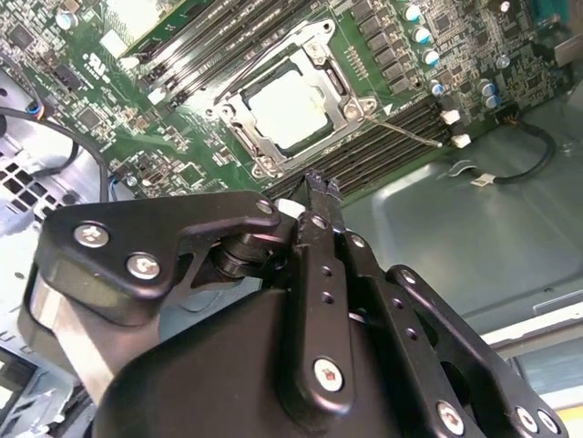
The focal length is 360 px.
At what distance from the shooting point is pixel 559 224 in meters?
0.18

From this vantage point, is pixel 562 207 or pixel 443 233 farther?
pixel 443 233

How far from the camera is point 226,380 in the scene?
0.06 meters

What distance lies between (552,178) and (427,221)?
7.0cm

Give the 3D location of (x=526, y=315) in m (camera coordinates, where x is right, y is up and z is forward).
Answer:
(0.102, -0.042, 0.153)

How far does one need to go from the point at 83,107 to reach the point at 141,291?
235 millimetres

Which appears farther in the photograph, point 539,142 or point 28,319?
point 539,142

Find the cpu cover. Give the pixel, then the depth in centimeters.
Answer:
(316, 41), 21.6 centimeters

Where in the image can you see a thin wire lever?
(407, 132)

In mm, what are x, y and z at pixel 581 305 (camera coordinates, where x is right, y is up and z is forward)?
(111, -34, 136)

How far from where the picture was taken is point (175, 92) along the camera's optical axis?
23.7 centimetres

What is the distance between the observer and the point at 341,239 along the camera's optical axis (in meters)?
0.13

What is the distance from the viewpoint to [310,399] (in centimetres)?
5.8

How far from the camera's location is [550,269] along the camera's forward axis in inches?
6.48

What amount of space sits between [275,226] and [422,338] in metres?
0.05

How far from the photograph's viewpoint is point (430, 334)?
0.10m

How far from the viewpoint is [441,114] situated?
0.758 feet

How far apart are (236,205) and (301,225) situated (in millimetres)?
23

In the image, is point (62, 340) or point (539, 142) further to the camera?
point (539, 142)
